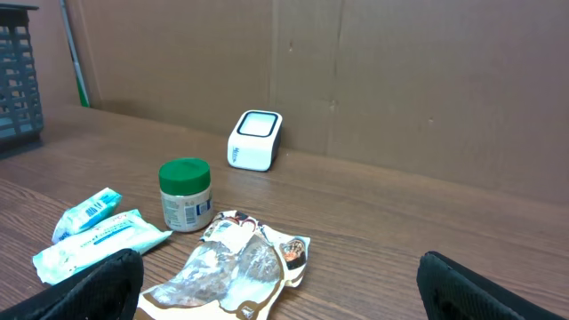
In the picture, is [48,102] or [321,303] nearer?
[321,303]

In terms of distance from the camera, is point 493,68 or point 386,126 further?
point 386,126

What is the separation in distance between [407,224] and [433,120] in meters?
0.22

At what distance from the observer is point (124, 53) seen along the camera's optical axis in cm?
81.4

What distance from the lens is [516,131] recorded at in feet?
1.60

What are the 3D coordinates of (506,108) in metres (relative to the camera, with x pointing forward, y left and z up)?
(0.482, -0.379, 0.086)

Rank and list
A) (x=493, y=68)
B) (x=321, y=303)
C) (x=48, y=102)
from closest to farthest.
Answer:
1. (x=321, y=303)
2. (x=493, y=68)
3. (x=48, y=102)

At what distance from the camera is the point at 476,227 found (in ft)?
1.41

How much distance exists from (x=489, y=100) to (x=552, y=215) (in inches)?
8.33

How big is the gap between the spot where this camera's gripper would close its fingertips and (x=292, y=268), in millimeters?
234

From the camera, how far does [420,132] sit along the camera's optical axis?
1.816 feet

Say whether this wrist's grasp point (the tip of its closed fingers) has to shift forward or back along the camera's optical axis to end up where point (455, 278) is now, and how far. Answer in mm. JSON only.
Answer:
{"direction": "back", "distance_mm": 20}

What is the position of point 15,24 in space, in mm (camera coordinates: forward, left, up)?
(519, 481, 243)

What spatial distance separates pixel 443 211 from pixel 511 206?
0.13 metres

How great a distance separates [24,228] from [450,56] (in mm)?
697

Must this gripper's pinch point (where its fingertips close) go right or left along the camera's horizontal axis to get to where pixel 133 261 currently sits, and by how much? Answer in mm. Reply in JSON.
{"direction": "left", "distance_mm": 46}

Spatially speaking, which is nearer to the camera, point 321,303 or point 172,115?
point 321,303

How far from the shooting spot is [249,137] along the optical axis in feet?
1.83

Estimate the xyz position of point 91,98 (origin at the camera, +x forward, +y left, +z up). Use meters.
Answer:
(0.952, 0.634, 0.201)

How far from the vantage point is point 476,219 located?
1.478 ft

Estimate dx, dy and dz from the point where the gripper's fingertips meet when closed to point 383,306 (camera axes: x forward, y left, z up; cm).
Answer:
(20.5, -10.7, -11.9)

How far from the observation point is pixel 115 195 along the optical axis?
38.1 centimetres

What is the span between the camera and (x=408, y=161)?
58.3 cm

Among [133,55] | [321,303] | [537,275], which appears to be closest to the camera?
[321,303]

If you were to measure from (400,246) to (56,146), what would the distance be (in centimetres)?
72.2

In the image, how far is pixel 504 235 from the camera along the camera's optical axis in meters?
0.42

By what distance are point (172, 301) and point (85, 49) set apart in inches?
36.34
